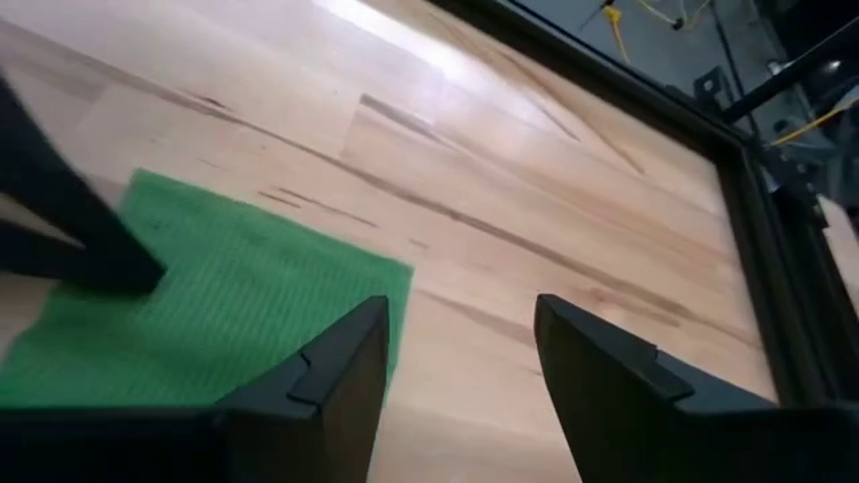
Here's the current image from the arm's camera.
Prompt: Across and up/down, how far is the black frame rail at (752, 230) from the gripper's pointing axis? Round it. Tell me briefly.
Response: It's 22 centimeters right and 5 centimeters down.

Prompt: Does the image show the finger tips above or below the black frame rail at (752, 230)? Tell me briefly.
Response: The finger tips appear below the black frame rail at (752, 230) in the image.

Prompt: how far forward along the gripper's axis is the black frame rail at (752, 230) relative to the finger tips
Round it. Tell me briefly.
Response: About 20 centimeters, forward only.

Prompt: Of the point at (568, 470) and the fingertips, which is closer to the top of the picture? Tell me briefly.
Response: The fingertips are nearer the top of the picture than the point at (568, 470).

